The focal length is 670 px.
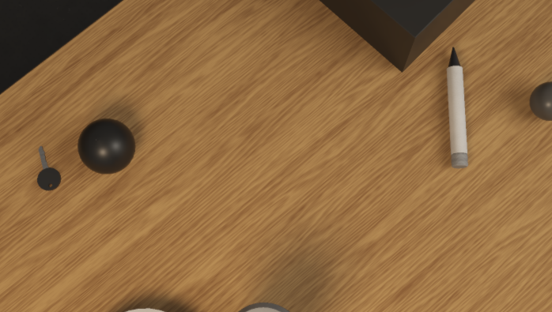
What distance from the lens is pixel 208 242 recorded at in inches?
26.53

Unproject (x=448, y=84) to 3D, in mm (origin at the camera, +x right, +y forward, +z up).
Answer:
(179, 691, 75)

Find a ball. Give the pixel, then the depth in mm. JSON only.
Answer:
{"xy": [550, 101], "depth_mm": 654}

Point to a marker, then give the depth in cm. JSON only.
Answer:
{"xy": [456, 113], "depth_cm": 67.8}

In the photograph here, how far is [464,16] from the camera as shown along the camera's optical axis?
0.720 metres

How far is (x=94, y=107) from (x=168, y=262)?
186mm

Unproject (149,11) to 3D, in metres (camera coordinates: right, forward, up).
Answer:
(-0.140, 0.739, 0.161)

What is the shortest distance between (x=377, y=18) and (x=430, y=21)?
0.177ft

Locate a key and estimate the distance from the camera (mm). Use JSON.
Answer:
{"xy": [47, 174], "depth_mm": 696}

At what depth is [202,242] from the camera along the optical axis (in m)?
0.674

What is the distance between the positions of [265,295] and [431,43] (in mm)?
317

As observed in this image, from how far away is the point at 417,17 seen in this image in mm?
626

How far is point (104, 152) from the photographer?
0.646 meters

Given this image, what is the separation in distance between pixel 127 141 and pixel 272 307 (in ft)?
0.764

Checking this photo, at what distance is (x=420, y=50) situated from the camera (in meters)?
0.690

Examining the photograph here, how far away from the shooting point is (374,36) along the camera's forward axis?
0.691 m

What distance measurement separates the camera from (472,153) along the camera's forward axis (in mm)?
683
